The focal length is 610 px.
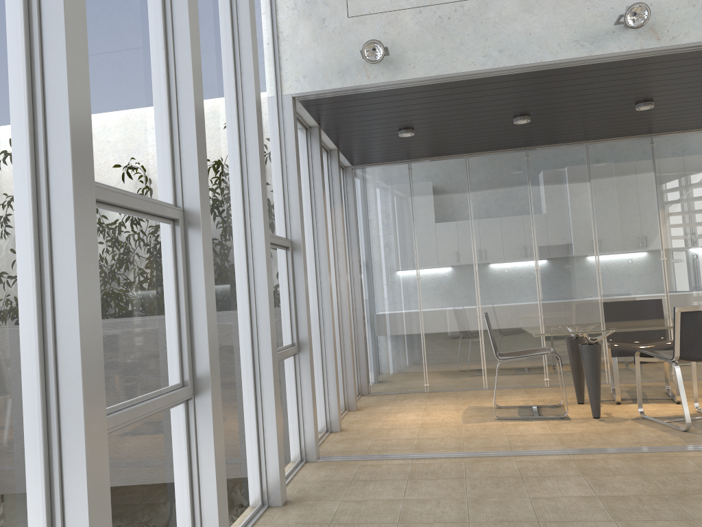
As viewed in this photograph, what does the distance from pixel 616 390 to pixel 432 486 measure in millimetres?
2738

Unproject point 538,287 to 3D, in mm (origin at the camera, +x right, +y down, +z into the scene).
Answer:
(2101, 265, 6811)

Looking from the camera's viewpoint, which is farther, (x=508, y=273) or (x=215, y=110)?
(x=508, y=273)

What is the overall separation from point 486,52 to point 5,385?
375cm

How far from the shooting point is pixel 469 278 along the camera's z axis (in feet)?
22.9

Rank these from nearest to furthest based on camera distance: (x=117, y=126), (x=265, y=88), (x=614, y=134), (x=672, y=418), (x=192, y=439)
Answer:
(x=117, y=126)
(x=192, y=439)
(x=265, y=88)
(x=672, y=418)
(x=614, y=134)

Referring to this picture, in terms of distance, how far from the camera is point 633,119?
5980 millimetres

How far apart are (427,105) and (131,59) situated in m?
3.06

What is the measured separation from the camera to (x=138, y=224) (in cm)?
235

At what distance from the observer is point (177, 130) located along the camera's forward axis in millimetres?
2691

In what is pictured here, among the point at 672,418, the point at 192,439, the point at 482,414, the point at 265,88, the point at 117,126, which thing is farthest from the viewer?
the point at 482,414

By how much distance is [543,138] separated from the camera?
21.3 feet

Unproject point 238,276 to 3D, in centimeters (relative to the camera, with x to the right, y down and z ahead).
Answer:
(-63, 7, 341)

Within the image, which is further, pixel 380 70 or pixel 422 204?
pixel 422 204

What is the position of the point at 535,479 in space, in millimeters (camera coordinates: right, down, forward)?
(1102, 1294, 3639)

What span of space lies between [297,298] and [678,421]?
316cm

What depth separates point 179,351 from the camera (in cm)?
260

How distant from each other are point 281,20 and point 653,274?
15.6 ft

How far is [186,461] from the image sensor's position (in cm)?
259

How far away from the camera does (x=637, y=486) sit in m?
3.40

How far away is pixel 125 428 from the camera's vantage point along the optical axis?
7.05ft

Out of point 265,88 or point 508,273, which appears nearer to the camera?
point 265,88

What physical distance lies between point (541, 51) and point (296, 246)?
2.21m
